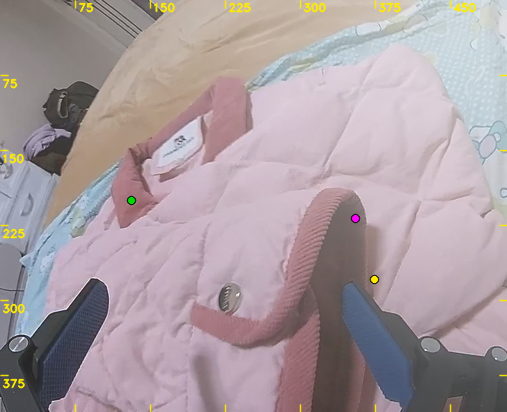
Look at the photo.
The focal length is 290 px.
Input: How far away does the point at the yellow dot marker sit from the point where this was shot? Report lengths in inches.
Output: 5.1 inches
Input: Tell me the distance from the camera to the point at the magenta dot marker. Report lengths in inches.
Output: 4.7 inches
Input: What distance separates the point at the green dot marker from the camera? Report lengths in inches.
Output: 13.4 inches
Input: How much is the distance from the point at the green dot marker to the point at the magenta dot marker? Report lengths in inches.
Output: 11.7 inches
